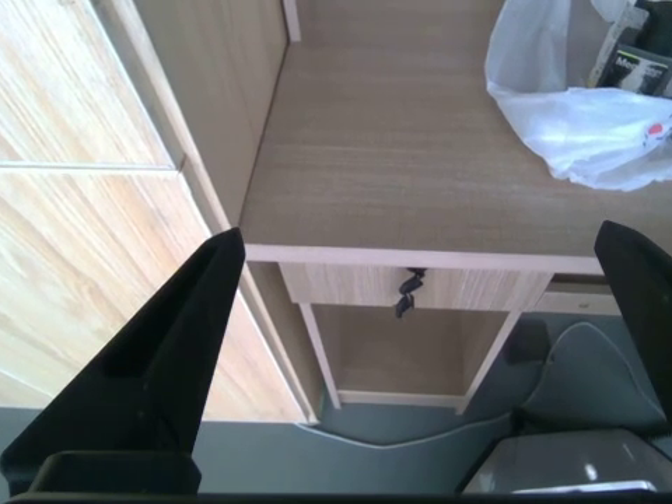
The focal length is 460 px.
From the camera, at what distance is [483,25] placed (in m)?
0.636

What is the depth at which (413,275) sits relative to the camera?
490 mm

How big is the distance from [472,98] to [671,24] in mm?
208

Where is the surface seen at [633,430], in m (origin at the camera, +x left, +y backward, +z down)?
(-0.674, -0.967, 0.404)

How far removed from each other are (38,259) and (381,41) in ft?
1.588

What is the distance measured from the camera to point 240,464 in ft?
3.360

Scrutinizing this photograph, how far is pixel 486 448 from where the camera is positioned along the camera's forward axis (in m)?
0.968

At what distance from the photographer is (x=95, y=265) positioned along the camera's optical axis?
0.473 metres

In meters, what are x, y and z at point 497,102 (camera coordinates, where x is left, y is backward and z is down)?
(-0.182, -0.499, -0.166)

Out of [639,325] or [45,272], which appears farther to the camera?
[45,272]

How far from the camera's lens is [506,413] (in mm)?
1020

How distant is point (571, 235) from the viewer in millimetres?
427

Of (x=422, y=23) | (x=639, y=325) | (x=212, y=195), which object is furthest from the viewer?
(x=422, y=23)

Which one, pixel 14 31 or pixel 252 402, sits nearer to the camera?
pixel 14 31

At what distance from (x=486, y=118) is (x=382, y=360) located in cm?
63.0

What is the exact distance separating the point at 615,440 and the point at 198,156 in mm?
996

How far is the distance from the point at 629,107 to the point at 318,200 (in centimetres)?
30.3

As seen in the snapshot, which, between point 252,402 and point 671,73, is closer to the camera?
point 671,73

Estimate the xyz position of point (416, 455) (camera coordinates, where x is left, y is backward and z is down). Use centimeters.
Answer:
(-18.2, -99.2, 45.1)

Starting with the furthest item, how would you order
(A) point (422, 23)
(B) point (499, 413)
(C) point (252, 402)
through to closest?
(B) point (499, 413)
(C) point (252, 402)
(A) point (422, 23)

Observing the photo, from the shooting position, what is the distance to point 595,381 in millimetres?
1038

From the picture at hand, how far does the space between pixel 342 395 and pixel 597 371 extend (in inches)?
24.36

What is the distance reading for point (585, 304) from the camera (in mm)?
523
